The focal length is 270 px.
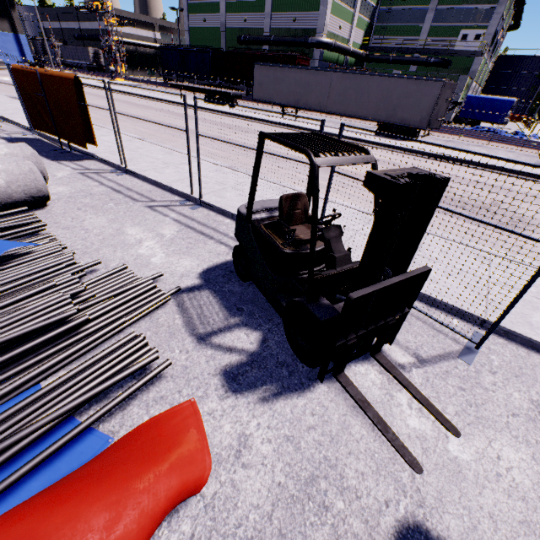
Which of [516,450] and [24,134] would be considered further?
[24,134]

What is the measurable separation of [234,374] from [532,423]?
10.6 feet

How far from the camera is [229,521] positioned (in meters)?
2.02

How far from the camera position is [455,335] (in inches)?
151

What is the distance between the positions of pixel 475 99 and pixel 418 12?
22.8 meters

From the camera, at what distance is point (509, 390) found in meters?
3.18

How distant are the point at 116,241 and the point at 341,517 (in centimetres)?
510

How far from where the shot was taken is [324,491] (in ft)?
7.30

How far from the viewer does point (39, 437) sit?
7.22 ft

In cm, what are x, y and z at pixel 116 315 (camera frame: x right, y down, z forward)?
(-191, 56, 336)

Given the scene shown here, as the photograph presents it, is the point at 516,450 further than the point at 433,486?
Yes

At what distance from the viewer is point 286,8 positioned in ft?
110

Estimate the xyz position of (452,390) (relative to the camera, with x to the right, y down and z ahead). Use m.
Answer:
(2.11, 1.39, 3.11)

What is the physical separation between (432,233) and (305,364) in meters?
4.92

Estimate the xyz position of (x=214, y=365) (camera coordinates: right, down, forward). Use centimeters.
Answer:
(-63, 109, 308)

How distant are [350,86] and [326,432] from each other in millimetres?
23047

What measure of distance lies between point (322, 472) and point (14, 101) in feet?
79.1

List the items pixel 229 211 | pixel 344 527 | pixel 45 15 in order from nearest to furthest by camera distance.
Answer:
pixel 344 527 → pixel 229 211 → pixel 45 15

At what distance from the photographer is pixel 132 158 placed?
894cm

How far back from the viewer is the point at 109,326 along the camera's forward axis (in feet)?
10.3

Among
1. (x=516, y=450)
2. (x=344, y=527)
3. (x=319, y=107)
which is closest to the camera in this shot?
(x=344, y=527)

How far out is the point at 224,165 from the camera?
9117 mm
